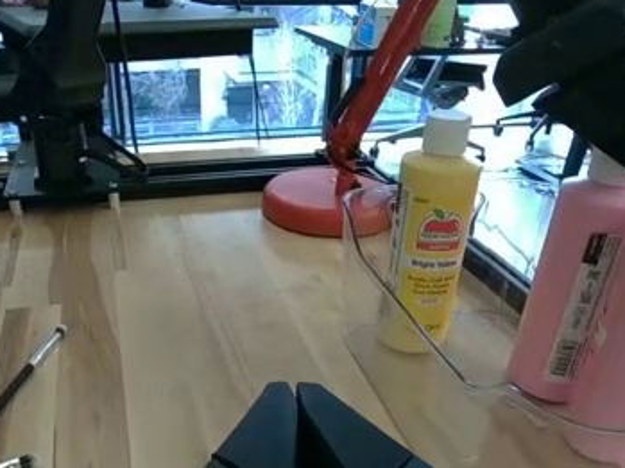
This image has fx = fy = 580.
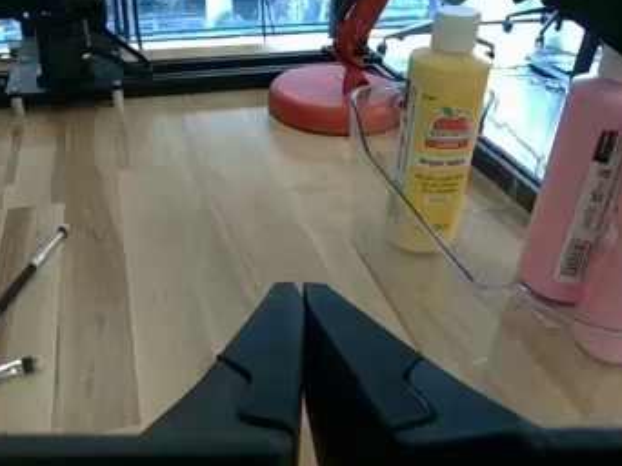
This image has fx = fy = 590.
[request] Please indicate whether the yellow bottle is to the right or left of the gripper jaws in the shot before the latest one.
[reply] Right.
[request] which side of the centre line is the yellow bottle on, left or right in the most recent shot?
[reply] Right.
